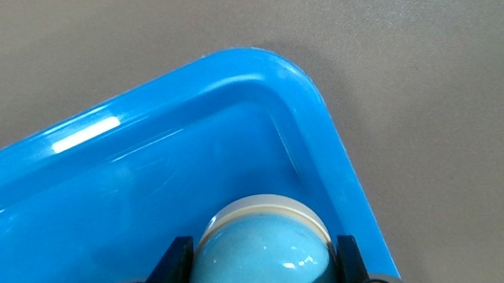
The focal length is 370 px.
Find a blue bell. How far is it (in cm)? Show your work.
Location: (268, 253)
Endpoints: (192, 270), (336, 270)
Apparent size = 336 - 192 = 144 px
Physical size ≈ 5.3 cm
Distance from the camera = focal length · physical size / apparent size = 370 · 5.3 / 144 = 13.6 cm
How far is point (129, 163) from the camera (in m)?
0.185
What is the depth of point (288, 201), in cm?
15.4
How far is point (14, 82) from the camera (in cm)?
18.3
